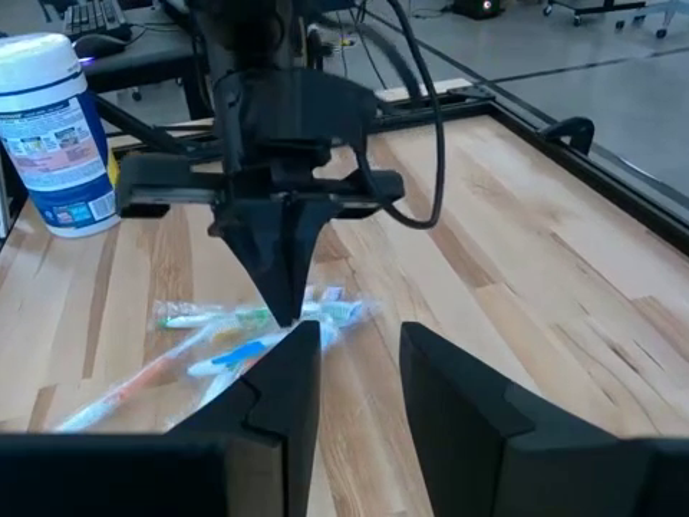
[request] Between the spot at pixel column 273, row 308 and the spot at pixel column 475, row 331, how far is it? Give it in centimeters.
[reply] Roughly 21 cm
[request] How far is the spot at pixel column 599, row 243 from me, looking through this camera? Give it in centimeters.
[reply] Roughly 51 cm
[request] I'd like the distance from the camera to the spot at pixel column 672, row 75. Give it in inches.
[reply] Roughly 140 in
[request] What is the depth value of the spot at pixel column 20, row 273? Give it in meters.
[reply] Roughly 0.51 m
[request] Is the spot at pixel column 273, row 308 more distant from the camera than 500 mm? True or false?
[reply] False
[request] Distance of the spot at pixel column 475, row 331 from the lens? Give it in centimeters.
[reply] Roughly 42 cm
